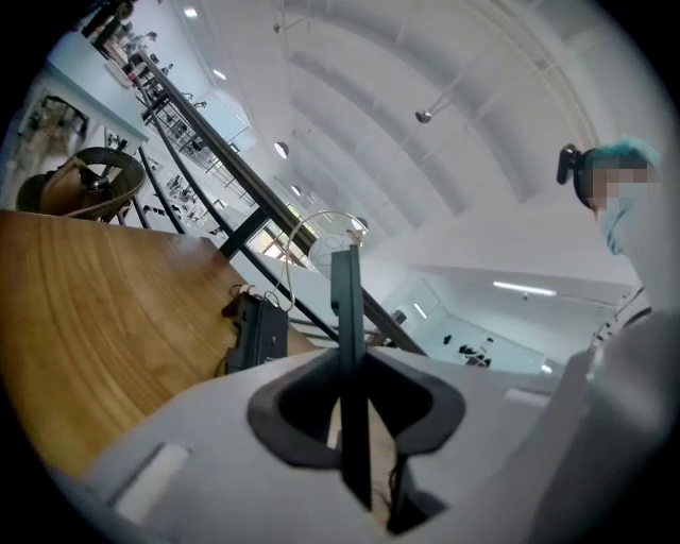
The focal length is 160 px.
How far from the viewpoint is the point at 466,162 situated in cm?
200.4

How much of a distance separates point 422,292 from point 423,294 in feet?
0.223

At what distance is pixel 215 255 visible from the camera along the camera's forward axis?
0.441m

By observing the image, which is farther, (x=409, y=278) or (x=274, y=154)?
(x=274, y=154)

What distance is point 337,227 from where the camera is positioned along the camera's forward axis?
580.7 centimetres

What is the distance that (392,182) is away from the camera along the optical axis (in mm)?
3656

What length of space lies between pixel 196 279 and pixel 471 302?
4528 mm

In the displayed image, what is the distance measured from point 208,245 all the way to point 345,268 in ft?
1.868

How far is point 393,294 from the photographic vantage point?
3.466 m

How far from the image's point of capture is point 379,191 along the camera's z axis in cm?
424.5

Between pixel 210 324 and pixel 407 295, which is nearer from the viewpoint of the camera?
pixel 210 324

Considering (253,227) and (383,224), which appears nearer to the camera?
(253,227)

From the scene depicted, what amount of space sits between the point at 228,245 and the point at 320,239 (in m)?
0.424

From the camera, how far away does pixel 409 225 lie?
4.430m

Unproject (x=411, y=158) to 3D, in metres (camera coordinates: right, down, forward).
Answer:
(1.348, -2.301, 2.802)

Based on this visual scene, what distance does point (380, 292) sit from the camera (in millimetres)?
3749

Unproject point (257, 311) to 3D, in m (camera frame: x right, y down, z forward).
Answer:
(-0.180, 0.085, 0.297)

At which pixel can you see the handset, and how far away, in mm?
(345, 286), 110 mm
